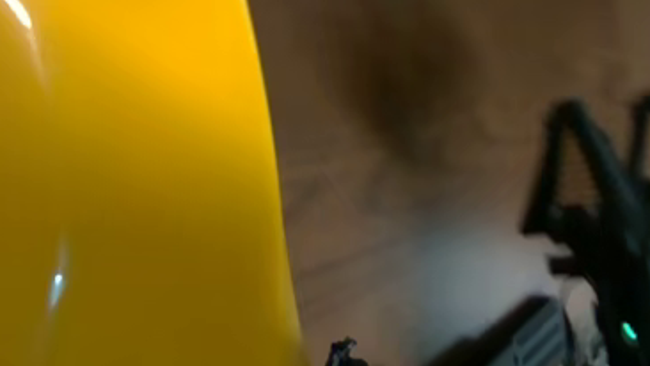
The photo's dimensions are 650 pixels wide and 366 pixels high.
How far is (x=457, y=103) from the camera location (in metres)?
0.536

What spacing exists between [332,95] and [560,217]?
188 millimetres

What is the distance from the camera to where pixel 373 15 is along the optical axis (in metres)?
0.464

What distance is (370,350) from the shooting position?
17.46 inches

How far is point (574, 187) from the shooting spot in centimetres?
30.8

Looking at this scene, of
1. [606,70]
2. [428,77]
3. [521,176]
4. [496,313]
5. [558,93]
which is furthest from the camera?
[606,70]

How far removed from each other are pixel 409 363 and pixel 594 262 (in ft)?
0.675

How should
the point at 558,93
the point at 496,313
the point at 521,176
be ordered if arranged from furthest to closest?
1. the point at 558,93
2. the point at 521,176
3. the point at 496,313

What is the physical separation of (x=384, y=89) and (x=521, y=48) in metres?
0.231

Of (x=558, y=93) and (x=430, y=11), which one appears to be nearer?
(x=430, y=11)

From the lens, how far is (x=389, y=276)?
1.519 ft

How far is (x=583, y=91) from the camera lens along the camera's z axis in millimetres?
714

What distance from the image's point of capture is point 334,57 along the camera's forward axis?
43.3 cm

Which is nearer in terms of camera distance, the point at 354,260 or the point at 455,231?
the point at 354,260

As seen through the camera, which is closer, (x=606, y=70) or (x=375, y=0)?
(x=375, y=0)

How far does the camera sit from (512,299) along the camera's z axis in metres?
0.581

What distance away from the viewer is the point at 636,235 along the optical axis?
296 mm

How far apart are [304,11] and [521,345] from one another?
1.208 ft

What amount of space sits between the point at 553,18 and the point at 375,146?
13.82 inches

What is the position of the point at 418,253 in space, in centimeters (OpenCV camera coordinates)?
(7.8, 5.9, 48.8)

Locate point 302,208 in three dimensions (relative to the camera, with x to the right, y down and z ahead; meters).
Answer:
(-0.016, 0.018, 0.406)

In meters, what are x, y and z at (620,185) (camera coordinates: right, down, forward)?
(0.153, 0.001, 0.300)

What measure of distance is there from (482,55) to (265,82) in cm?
27.0
